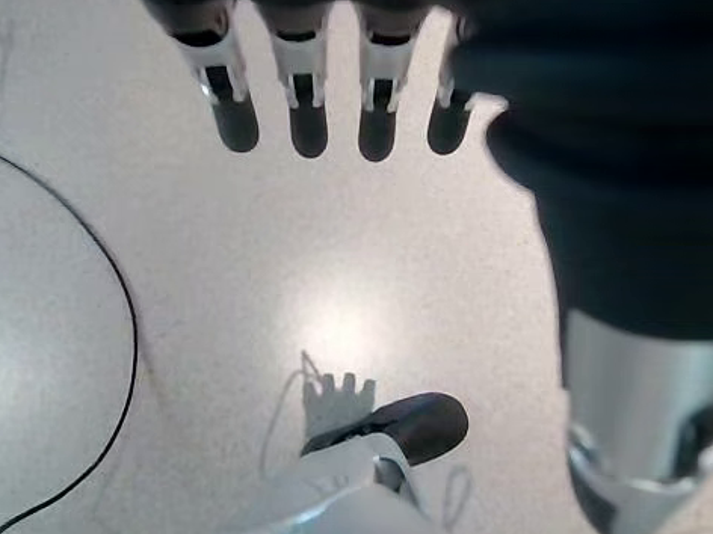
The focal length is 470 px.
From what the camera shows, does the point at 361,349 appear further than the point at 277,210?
No

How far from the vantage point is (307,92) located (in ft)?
0.576

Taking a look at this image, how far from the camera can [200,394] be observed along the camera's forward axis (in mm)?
545

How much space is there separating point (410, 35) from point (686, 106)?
117mm

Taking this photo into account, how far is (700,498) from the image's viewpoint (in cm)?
53.4

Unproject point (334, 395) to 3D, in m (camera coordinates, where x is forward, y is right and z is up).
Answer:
(0.551, -0.026, -0.155)

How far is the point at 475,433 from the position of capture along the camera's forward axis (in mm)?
545

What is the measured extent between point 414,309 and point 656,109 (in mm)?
545

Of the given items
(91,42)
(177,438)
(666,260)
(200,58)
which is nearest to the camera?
(666,260)

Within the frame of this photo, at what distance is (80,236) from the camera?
2.022 ft

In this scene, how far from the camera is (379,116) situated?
19.1 cm

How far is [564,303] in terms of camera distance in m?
0.078

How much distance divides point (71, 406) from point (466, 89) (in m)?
0.609

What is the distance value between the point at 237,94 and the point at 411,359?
462 mm

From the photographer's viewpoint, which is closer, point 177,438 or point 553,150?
point 553,150

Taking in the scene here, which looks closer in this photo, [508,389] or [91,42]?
[508,389]

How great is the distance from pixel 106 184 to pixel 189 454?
378 millimetres

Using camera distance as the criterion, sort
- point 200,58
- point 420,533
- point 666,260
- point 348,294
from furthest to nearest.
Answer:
point 348,294, point 420,533, point 200,58, point 666,260

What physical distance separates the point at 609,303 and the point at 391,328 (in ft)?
1.700

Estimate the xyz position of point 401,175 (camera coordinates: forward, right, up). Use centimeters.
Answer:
(66.6, 6.2, 12.7)

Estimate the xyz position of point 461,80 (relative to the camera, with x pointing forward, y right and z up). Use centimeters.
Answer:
(7.3, 1.6, 2.8)

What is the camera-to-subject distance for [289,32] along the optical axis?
0.147 meters

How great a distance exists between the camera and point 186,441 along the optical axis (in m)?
0.526
